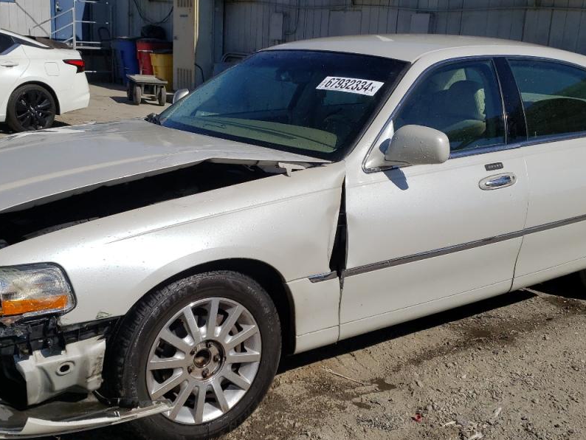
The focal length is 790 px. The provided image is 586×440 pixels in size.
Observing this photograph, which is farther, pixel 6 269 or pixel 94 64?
pixel 94 64

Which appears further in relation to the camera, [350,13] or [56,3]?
[56,3]

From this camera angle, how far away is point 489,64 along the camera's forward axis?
4.39m

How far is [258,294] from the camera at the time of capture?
131 inches

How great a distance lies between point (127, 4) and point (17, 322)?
19.6m

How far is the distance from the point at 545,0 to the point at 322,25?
4.73m

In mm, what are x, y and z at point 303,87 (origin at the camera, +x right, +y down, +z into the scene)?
(57, -715, 4284)

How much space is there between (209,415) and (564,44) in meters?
8.85

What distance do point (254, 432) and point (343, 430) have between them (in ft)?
1.31

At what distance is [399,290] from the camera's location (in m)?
3.86

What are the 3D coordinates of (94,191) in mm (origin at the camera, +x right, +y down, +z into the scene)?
(-858, -123, 3399)

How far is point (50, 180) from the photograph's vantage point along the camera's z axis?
3.25 meters

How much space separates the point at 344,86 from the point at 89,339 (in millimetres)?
1943

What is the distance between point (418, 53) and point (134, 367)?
2.24 metres

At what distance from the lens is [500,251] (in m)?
4.26

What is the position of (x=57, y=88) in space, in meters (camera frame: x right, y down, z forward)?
(-3.21, -1.78, 10.70)

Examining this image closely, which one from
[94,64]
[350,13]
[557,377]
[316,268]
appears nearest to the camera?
[316,268]

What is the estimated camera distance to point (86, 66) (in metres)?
20.1

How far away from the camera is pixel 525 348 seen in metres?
4.54

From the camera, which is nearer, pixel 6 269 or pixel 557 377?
pixel 6 269

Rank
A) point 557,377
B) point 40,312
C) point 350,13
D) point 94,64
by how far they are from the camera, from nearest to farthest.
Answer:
point 40,312, point 557,377, point 350,13, point 94,64

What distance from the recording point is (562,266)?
4.74 meters

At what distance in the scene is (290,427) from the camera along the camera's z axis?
3543 mm
